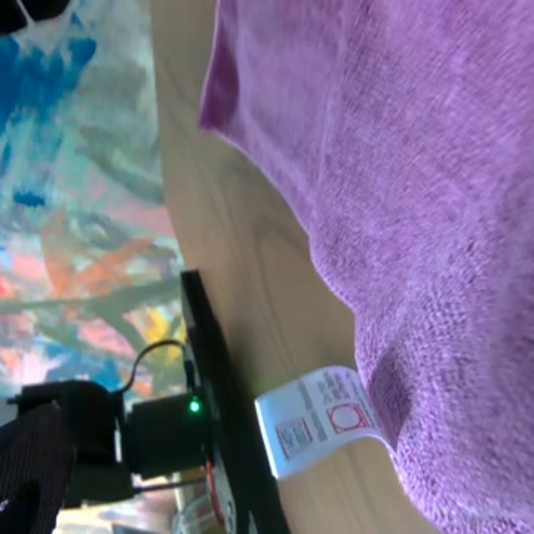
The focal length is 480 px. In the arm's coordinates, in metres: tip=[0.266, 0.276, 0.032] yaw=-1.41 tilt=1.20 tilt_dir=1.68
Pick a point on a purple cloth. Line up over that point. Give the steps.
Purple cloth: pixel (512, 149)
Going straight down, the gripper lands at: (438, 402)
Offset right in the image: about -0.002 m
Offset up in the image: about 0.054 m
Image right, in the arm's axes = (cos(yaw), sin(yaw)) = (cos(-1.41), sin(-1.41)) = (0.160, -0.987)
Image up, in the arm's axes = (-sin(yaw), cos(yaw)) = (0.987, 0.160)
Move = offset right * image right + offset up * image up = -0.002 * (0.160, -0.987) + 0.054 * (0.987, 0.160) = (0.053, 0.011) m
Goal = tip + move = (0.266, 0.276) + (0.053, 0.011) = (0.319, 0.287) m
Length of the move = sqrt(0.053^2 + 0.011^2) = 0.054 m
Already lined up (within 0.02 m)? 0.054 >= 0.02, so no
